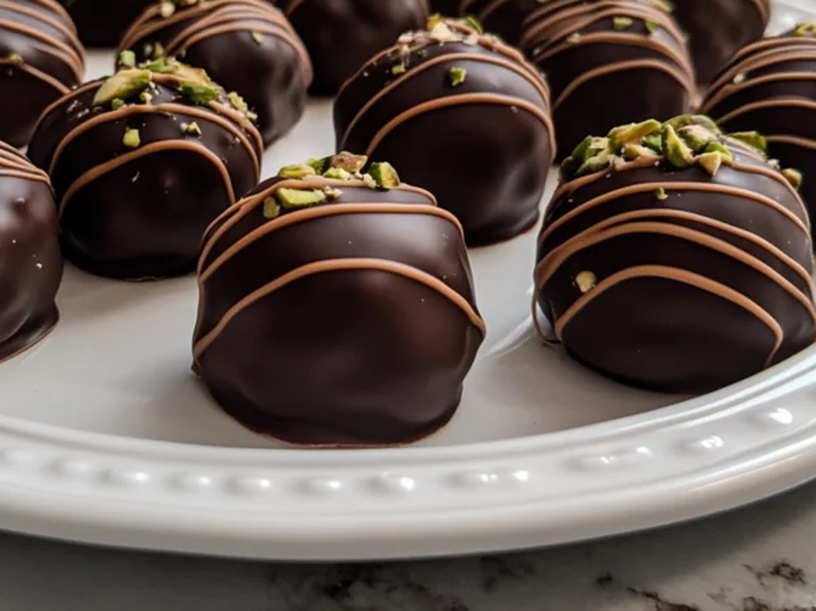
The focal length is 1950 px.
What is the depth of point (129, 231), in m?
0.28
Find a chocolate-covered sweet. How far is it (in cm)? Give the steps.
Location: (335, 307)
Edge pixels: (267, 180), (410, 440)
Span in pixels = sqrt((410 - 267)**2 + (440 - 180)**2) = 297 px
Actual span ~ 3.6 cm
Depth = focal length * actual span / span in pixels = 1950 * 3.6 / 297 = 23.6 cm
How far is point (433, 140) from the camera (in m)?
0.28
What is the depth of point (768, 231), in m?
0.25
